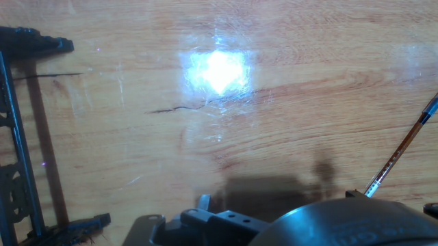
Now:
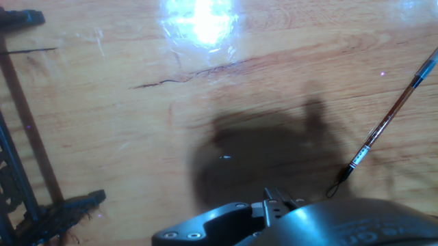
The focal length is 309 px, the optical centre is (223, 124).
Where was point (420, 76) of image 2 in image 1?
[428, 113]
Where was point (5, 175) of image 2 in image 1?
[17, 185]
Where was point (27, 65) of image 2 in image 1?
[52, 88]
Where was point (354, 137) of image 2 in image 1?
[364, 172]
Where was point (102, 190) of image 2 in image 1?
[107, 214]
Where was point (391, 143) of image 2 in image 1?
[402, 179]
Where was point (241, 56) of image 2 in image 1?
[252, 87]
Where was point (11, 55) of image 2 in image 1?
[39, 78]
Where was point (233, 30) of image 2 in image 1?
[244, 63]
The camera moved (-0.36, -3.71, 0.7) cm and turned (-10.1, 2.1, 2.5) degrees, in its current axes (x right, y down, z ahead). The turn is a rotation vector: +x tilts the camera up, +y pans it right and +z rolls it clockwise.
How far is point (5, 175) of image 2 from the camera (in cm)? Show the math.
Match in image 1: (17, 185)
Lens distortion: small
Without the rotation = (17, 185) rotated by (10.1, -2.1, -2.5) degrees = (7, 140)
Disparity in y = 140 - 175 = -35 px
Pixels from centre = 140 - 124 = 16 px
Depth = (focal length * move down - pixels from centre * move ahead) / disparity = (309 * (-3.71) - 16 * 0.7) / (-35) = (-1146.39 - 11.2) / (-35) = -1157.59 / (-35) = 33.1 cm
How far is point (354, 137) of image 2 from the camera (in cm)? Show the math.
Match in image 1: (364, 172)
Lens distortion: small
Without the rotation = (364, 172) rotated by (10.1, -2.1, -2.5) degrees = (350, 111)
Disparity in y = 111 - 137 = -26 px
Pixels from centre = 111 - 124 = -13 px
Depth = (focal length * move down - pixels from centre * move ahead) / disparity = (309 * (-3.71) - (-13) * 0.7) / (-26) = (-1146.39 - (-9.1)) / (-26) = -1137.29 / (-26) = 43.7 cm
